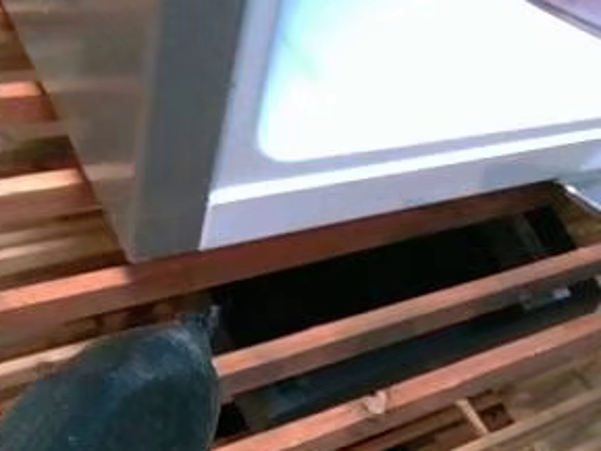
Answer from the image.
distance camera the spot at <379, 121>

Roughly 11.0 inches.

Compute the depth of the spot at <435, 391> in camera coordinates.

Roughly 10.3 inches.

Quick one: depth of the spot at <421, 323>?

Roughly 11.0 inches.

